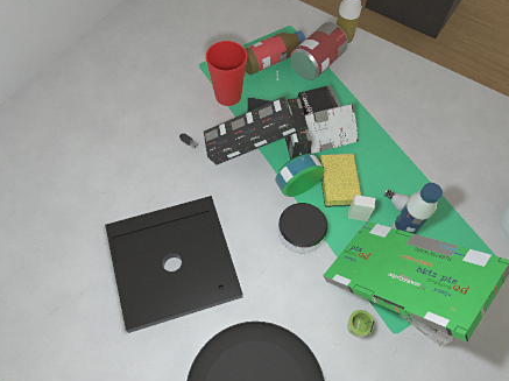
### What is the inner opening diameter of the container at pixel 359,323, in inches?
1.2 inches.

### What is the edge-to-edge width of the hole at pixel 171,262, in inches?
1.2 inches.

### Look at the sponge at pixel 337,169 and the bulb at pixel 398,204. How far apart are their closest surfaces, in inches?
1.8 inches.

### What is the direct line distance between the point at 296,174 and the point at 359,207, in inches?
4.9 inches.

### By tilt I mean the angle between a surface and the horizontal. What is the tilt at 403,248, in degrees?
37°.

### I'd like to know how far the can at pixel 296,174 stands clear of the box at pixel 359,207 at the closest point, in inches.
2.7 inches.

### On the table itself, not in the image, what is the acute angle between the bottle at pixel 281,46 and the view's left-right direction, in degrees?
32°.

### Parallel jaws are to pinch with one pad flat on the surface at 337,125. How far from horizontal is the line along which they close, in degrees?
47°.

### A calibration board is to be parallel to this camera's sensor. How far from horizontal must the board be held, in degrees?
29°.

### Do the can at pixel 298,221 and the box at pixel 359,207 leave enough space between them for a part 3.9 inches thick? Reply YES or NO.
NO.

